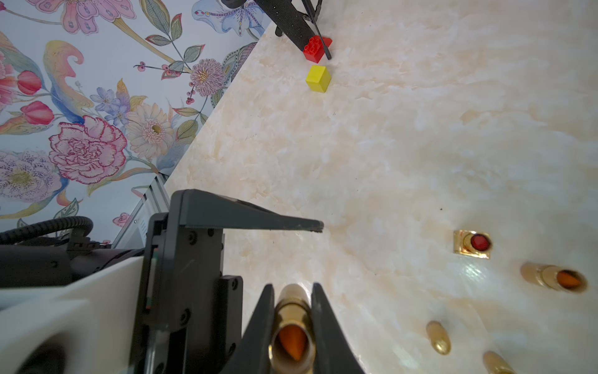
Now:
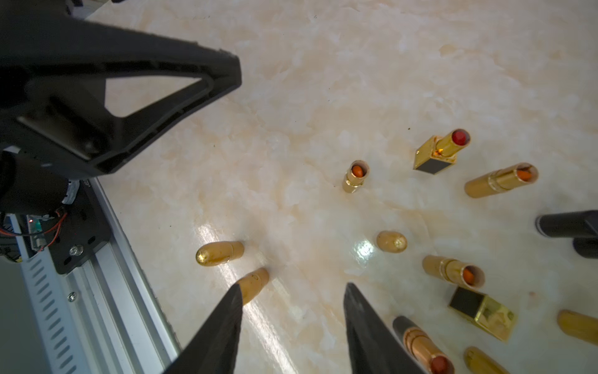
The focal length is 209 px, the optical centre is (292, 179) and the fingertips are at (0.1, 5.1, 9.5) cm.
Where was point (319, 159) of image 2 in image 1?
[357, 248]
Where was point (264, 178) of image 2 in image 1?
[314, 268]
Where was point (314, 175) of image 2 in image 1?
[355, 264]
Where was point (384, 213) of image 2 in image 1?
[429, 302]
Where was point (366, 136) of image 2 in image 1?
[398, 221]
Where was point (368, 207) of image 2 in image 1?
[411, 295]
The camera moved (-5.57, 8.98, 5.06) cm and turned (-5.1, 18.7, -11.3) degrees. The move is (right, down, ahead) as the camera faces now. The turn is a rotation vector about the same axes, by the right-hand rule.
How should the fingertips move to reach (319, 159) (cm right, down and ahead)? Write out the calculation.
Match in image 1: (357, 248)
Lens distortion: small, but non-square pixels can throw off triangulation
Estimated depth ≈ 25.1 cm
Right of the camera ≈ 3.2 cm
Down from the camera ≈ -2.2 cm
Offset = (right, down, depth) - fingertips = (3.2, -2.2, 25.1) - (0.1, 5.1, 9.5) = (3.1, -7.3, 15.6) cm
If I closed now, would that point be between the fingertips? no
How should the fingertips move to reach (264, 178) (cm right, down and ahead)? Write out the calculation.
Match in image 1: (314, 268)
Lens distortion: small, but non-square pixels can throw off triangulation
Estimated depth ≈ 25.5 cm
Right of the camera = (x - centre x) × depth / focal length = (264 - 292) × 25.5 / 209 = -3.4 cm
Down from the camera = (y - centre y) × depth / focal length = (178 - 179) × 25.5 / 209 = -0.1 cm
Offset = (right, down, depth) - fingertips = (-3.4, -0.1, 25.5) - (0.1, 5.1, 9.5) = (-3.5, -5.2, 16.0) cm
If I closed now, would that point be between the fingertips? no
